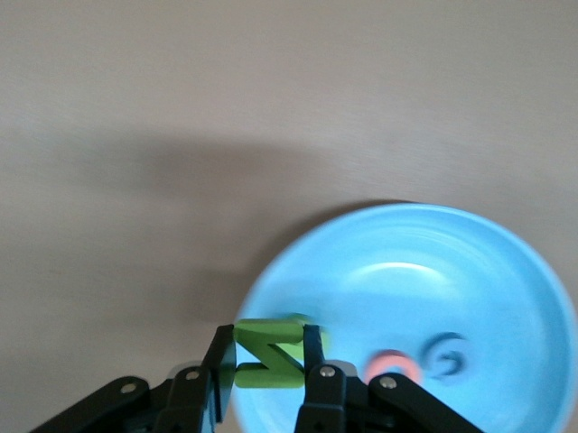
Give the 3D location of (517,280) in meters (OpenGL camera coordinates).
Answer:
(0.132, -0.037, -0.202)

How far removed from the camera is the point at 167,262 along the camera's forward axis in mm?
218

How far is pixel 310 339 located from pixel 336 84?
0.468 ft

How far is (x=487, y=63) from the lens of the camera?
0.201 meters

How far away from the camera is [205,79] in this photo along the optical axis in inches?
7.99

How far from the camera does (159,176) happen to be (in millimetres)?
211

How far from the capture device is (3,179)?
8.32 inches

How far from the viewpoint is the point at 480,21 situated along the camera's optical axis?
0.198 m

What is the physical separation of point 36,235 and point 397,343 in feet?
0.775

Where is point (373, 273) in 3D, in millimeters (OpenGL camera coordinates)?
(50, -34, -213)

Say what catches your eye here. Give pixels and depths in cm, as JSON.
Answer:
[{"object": "blue plate", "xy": [451, 244], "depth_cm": 20.4}]

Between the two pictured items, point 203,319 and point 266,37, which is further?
point 203,319

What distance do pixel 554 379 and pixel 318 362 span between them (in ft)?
0.560

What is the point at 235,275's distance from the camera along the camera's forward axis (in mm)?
218

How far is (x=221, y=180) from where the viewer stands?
0.211 m

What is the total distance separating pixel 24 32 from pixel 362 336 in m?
0.269
